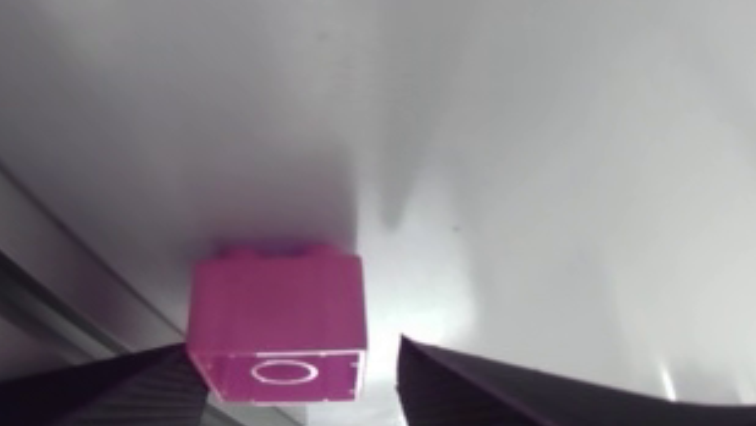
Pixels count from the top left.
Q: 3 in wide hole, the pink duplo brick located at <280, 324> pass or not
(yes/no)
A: Yes
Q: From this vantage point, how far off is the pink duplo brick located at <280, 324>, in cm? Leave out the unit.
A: 11
